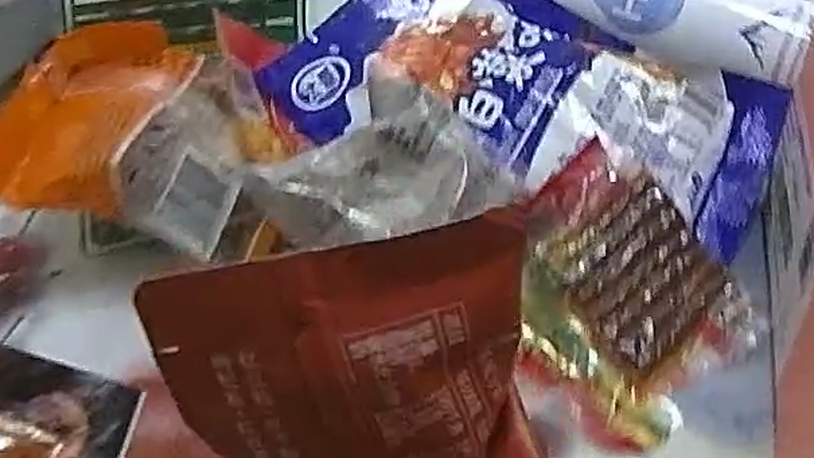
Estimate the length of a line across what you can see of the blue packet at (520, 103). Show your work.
Actual size ≈ 18.2 cm
Endpoints: (327, 18), (758, 208)
Size in the image = √((758 − 327)² + (208 − 18)²) = 471 px
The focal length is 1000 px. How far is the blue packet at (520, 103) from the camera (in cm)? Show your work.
Depth = focal length × actual size ÷ size in the image = 1000 × 18.2 ÷ 471 = 38.6 cm
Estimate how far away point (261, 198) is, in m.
0.307
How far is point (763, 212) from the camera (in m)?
0.361
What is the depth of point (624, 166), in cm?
34.2
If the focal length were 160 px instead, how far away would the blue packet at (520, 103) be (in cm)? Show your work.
Depth = focal length × actual size ÷ size in the image = 160 × 18.2 ÷ 471 = 6.2 cm
